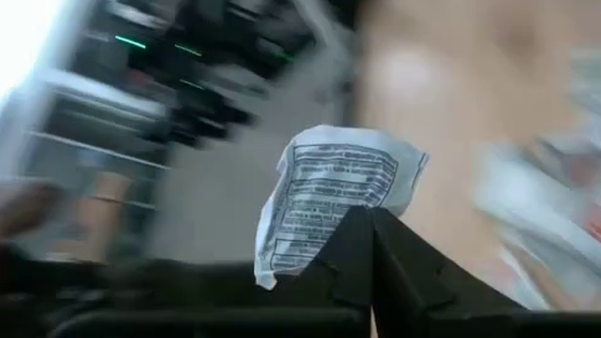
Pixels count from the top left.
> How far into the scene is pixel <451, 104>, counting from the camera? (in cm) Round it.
About 34 cm.
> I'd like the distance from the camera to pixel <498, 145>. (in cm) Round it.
About 28 cm.
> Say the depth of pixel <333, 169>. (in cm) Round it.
About 12 cm.
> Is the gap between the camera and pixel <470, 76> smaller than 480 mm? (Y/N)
Y.
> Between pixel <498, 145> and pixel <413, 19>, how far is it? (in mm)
About 206 mm.
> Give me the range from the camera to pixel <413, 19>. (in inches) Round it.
About 17 in.
